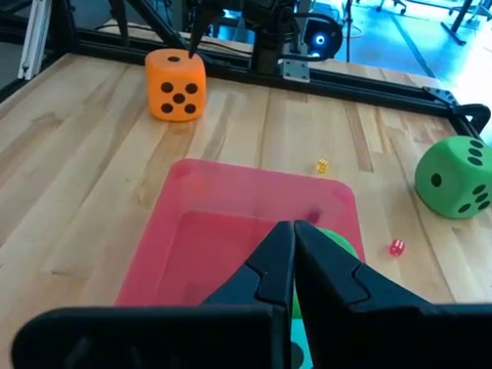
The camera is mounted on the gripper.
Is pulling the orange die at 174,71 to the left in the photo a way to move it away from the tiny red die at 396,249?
yes
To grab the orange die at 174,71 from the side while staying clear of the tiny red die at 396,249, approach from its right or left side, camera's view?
left
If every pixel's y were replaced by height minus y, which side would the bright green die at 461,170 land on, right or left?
right
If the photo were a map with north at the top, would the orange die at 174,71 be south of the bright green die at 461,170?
no
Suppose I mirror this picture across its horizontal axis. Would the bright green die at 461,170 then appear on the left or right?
right
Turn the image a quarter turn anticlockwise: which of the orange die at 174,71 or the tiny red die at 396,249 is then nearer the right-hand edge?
the tiny red die
